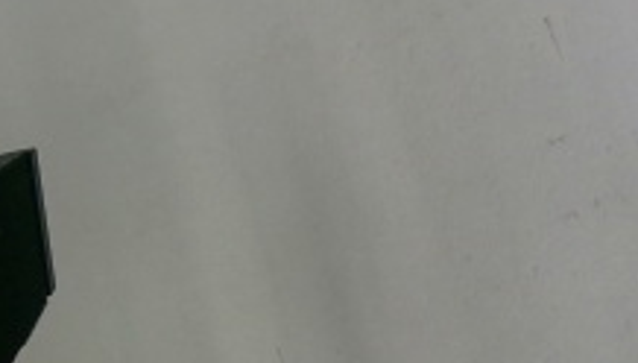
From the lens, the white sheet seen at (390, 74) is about 23.9 cm away.
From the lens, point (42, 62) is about 23.5 cm away.
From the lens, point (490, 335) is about 23.4 cm away.
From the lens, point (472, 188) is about 23.7 cm away.
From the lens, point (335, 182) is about 23.6 cm away.
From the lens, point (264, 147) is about 23.6 cm away.
